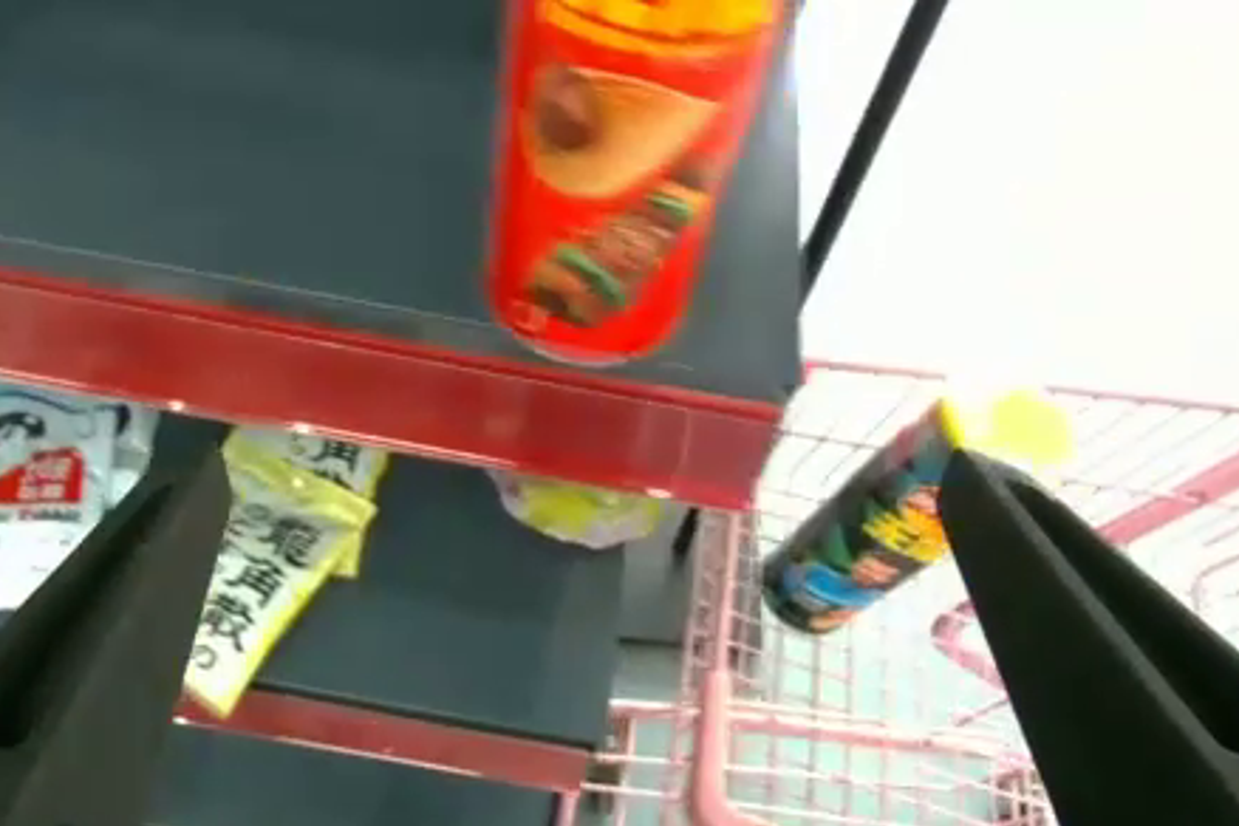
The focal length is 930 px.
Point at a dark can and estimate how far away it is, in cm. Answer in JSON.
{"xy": [883, 530], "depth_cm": 50.8}
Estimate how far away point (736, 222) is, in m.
0.326
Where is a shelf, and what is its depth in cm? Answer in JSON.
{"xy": [173, 298], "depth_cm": 29.6}
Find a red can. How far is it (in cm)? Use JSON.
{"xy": [629, 171], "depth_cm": 22.3}
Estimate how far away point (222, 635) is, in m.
0.651
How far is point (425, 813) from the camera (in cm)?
100.7
